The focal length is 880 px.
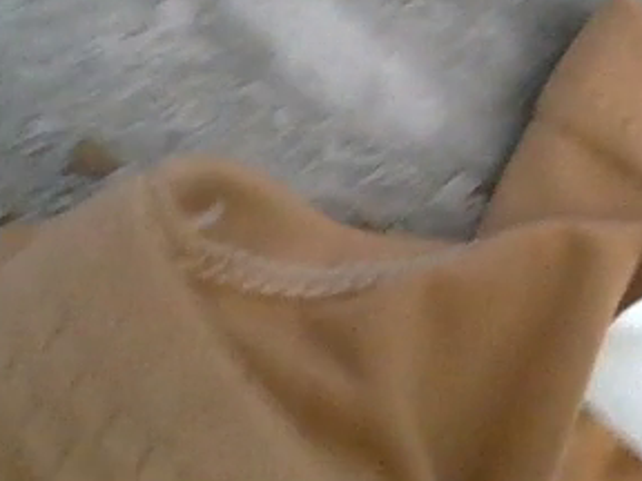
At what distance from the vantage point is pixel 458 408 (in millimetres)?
96

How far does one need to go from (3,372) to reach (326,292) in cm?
3.6

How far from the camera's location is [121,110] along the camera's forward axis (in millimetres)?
99

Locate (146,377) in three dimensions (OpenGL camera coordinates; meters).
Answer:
(-0.014, -0.011, -0.072)

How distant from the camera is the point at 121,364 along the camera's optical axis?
72mm

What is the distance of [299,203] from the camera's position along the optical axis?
0.106 metres

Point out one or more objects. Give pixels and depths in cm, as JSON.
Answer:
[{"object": "inside-out t-shirt", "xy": [239, 453], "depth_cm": 7.2}]

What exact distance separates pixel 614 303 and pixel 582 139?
0.092 feet

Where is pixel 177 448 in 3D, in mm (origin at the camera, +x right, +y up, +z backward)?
(-11, -16, -71)

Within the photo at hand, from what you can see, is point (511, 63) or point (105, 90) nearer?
point (105, 90)

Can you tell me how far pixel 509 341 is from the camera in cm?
9.8

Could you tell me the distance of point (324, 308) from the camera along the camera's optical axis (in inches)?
3.71

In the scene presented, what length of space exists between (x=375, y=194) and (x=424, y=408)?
31mm

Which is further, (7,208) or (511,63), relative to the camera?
(511,63)

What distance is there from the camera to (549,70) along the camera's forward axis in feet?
0.407

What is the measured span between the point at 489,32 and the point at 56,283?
71 millimetres

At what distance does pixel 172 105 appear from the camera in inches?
3.99
